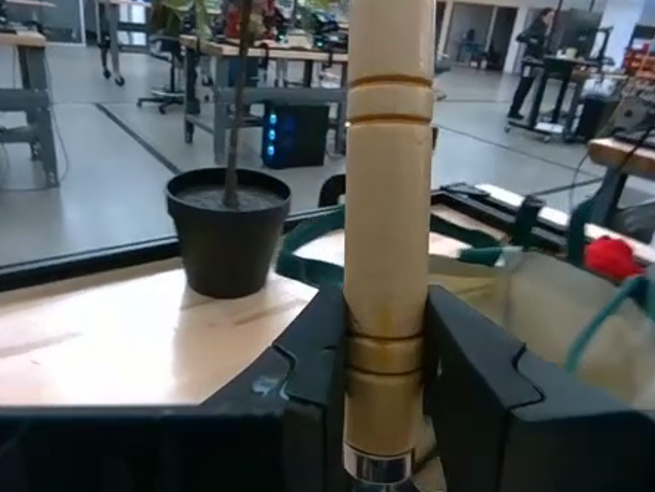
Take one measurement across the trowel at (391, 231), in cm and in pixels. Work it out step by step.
Actual size ~ 1.7 cm
Edges: (344, 230), (428, 233)
Size in the image = sqrt((428 - 344)**2 + (233 - 230)**2) = 84 px
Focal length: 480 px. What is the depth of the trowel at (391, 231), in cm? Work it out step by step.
Depth = focal length * actual size / size in the image = 480 * 1.7 / 84 = 9.7 cm
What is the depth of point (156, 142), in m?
3.821
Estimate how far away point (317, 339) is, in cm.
7.6
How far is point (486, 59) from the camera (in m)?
5.306
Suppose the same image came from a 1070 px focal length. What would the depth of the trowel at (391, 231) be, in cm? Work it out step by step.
Depth = focal length * actual size / size in the image = 1070 * 1.7 / 84 = 21.7 cm
